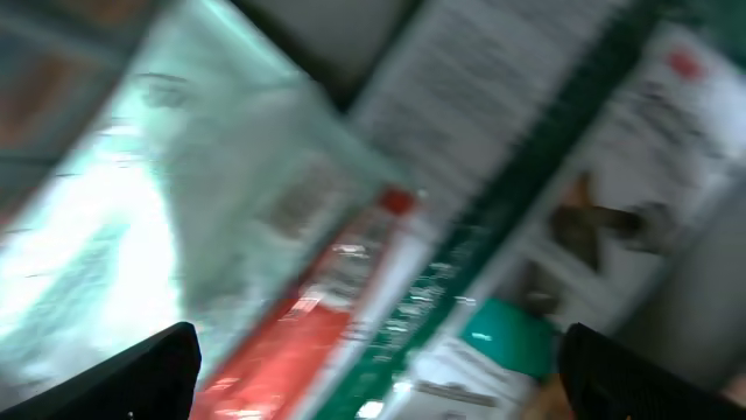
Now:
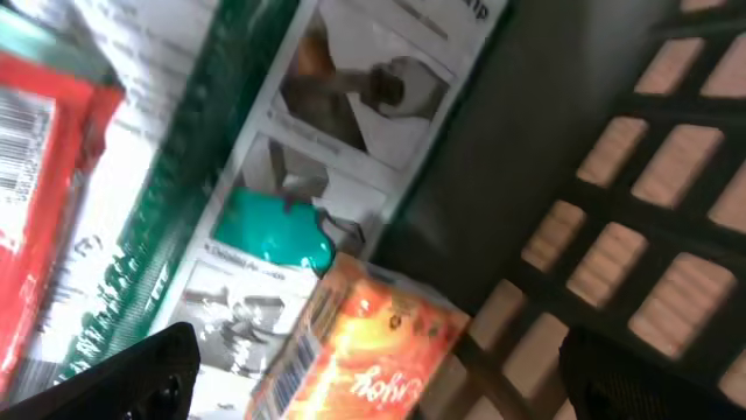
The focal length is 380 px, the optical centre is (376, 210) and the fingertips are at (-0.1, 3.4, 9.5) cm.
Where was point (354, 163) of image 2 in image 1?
[589, 287]
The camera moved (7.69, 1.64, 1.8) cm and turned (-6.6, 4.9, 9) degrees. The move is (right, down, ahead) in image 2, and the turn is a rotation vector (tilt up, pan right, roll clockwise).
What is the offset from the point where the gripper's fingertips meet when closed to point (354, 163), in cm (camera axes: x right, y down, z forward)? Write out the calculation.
Same point in image 1: (589, 287)
Lens distortion: small
Without the rotation = (589, 287) rotated by (6.6, -4.9, -9) degrees = (552, 210)
Disparity in x = 552 - 354 = 198 px
Pixels from centre = 552 - 376 = 176 px
Depth = (focal length × move right - pixels from centre × move ahead) / disparity = (380 × 7.69 - 176 × 1.8) / 198 = (2922.2 - 316.8) / 198 = 2605.4 / 198 = 13.2 cm
Right of the camera = (x - centre x) × depth / focal length = (354 - 376) × 13.2 / 380 = -0.8 cm
Down from the camera = (y - centre y) × depth / focal length = (163 - 210) × 13.2 / 380 = -1.6 cm
From the fingertips = (right, down, depth) - fingertips = (-0.8, -1.6, 13.2) - (-0.1, 3.4, 9.5) = (-0.7, -5.0, 3.7) cm
If I closed now, would that point be between the fingertips? no
